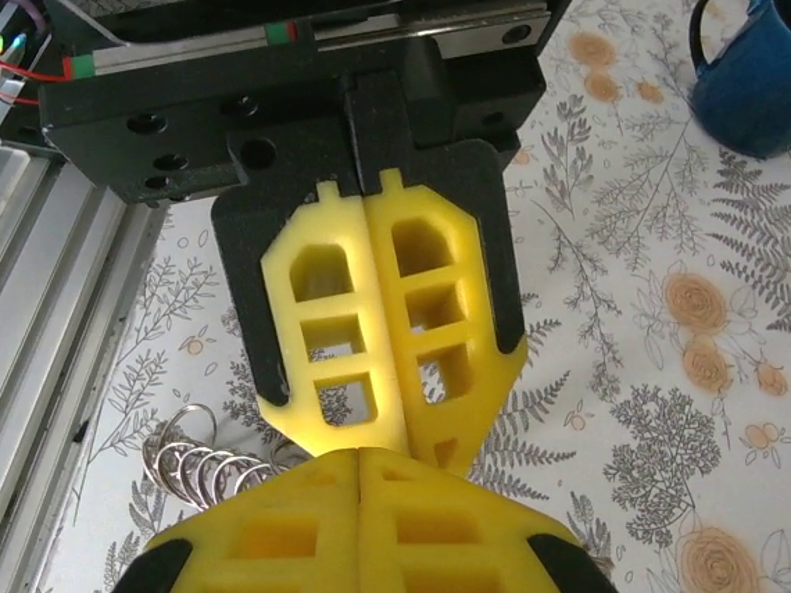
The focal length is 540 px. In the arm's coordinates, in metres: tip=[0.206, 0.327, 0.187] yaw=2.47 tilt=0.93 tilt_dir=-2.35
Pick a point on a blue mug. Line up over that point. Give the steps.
Blue mug: pixel (740, 102)
Going straight down, the gripper lands at: (298, 525)
Gap right in the image: about 0.287 m
Gap up in the image: about 0.254 m
Image right, in the arm's axes = (cos(yaw), sin(yaw)) = (cos(2.47), sin(2.47)) = (-0.783, 0.622)
Image up, in the arm's axes = (-sin(yaw), cos(yaw)) = (-0.622, -0.783)
Move = gap right * image right + gap up * image up = 0.287 * (-0.783, 0.622) + 0.254 * (-0.622, -0.783) = (-0.383, -0.020) m
Goal = tip + move = (0.206, 0.327) + (-0.383, -0.020) = (-0.177, 0.307) m
Length of the move = sqrt((-0.383)^2 + (-0.020)^2) = 0.384 m
Lined up to begin with (within 0.02 m)? 0.384 >= 0.02, so no
